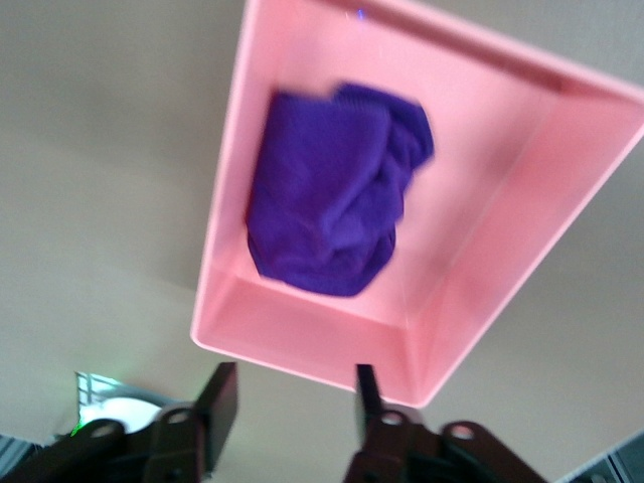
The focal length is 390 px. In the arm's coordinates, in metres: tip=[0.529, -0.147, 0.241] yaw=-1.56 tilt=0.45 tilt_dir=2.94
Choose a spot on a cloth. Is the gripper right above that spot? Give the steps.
Cloth: pixel (332, 211)
Where the gripper would land: (333, 182)
Offset right in the image ≈ 0.000 m
Offset up in the image ≈ -0.027 m
Image right, in the arm's axes = (cos(yaw), sin(yaw)) = (cos(-1.56), sin(-1.56)) = (0.011, -1.000)
Image up, in the arm's axes = (-sin(yaw), cos(yaw)) = (1.000, 0.011)
Move = offset right × image right + offset up × image up = 0.000 × (0.011, -1.000) + (-0.027) × (1.000, 0.011) = (-0.027, 0.000) m
Target = tip + move = (0.529, -0.147) + (-0.027, 0.000) = (0.502, -0.147) m
Length of the move = √((-0.027)² + 0.000²) = 0.027 m
Lined up (within 0.02 m)? 0.027 ≥ 0.02, so no
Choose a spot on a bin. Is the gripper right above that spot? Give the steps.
Bin: pixel (303, 343)
Where the gripper would land: (333, 182)
Offset right in the image ≈ -0.030 m
Offset up in the image ≈ -0.179 m
Image right, in the arm's axes = (cos(yaw), sin(yaw)) = (cos(-1.56), sin(-1.56)) = (0.011, -1.000)
Image up, in the arm's axes = (-sin(yaw), cos(yaw)) = (1.000, 0.011)
Move = offset right × image right + offset up × image up = -0.030 × (0.011, -1.000) + (-0.179) × (1.000, 0.011) = (-0.179, 0.028) m
Target = tip + move = (0.529, -0.147) + (-0.179, 0.028) = (0.350, -0.119) m
Length of the move = √((-0.179)² + 0.028²) = 0.181 m
Lined up (within 0.02 m)? 0.181 ≥ 0.02, so no
